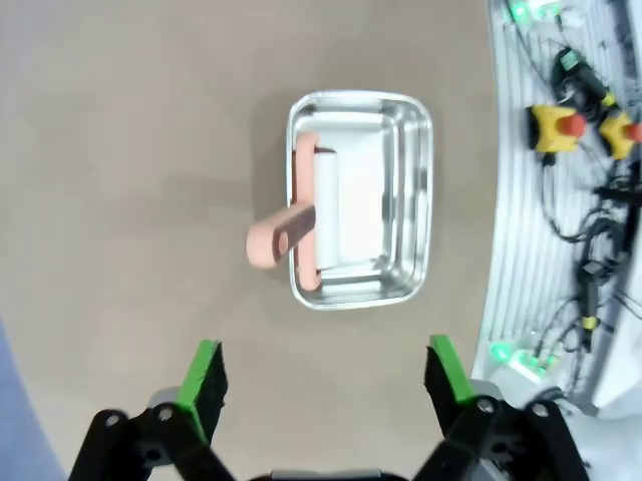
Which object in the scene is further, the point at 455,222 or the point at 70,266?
the point at 455,222

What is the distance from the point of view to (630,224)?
0.641 metres

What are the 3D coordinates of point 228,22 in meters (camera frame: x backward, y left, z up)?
(-0.293, 0.086, 0.212)

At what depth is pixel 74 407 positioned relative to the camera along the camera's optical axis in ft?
1.128

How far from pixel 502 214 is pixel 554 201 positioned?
0.440 ft

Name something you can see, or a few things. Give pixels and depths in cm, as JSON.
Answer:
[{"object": "pan", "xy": [417, 199], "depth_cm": 32.6}]

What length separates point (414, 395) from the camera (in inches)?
17.12

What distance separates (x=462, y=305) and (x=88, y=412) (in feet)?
1.568

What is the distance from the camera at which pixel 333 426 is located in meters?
0.420

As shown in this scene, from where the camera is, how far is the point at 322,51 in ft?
1.043

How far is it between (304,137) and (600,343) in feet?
3.034

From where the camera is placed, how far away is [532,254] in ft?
1.972

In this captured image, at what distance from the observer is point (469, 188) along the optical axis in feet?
1.254

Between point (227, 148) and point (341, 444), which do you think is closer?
point (227, 148)

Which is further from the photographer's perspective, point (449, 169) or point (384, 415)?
point (384, 415)

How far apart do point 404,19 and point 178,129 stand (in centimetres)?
25.6

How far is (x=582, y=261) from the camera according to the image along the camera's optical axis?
630mm

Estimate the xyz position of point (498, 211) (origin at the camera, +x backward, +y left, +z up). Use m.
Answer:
(-0.567, -0.302, 0.057)
